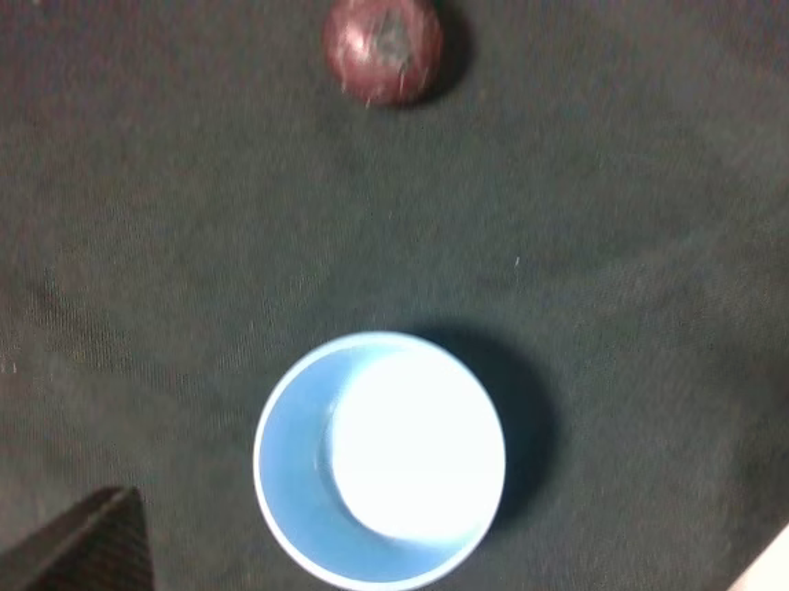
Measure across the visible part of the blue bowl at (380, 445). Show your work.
Real span ≈ 11.4 cm
Edges: (253, 463), (503, 463)
Span in pixels = 503 - 253 = 250 px
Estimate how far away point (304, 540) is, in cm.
38.8
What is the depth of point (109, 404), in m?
0.457
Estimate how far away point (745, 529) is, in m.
0.397
